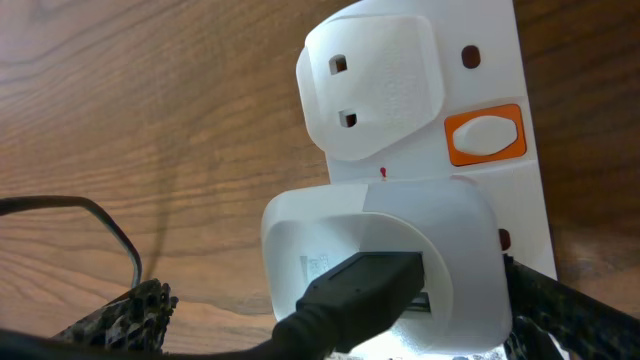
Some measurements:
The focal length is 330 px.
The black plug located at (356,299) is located 45 millimetres from the end effector's fingertips.
